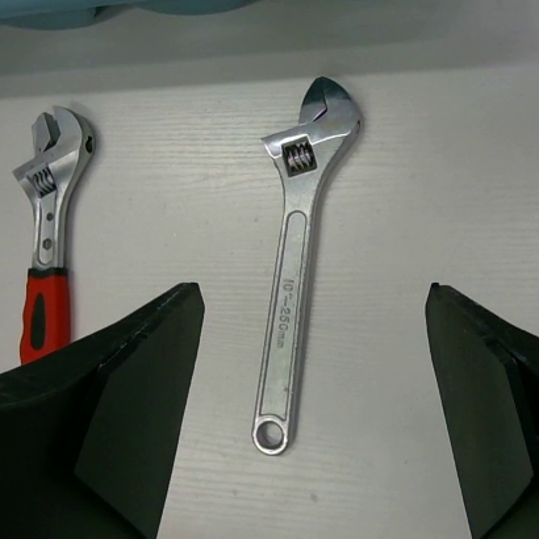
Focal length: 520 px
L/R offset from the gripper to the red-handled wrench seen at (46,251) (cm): left by 19.7
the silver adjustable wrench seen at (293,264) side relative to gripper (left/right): left
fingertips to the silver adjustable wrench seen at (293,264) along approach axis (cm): 11.8
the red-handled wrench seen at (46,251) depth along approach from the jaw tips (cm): 15.1
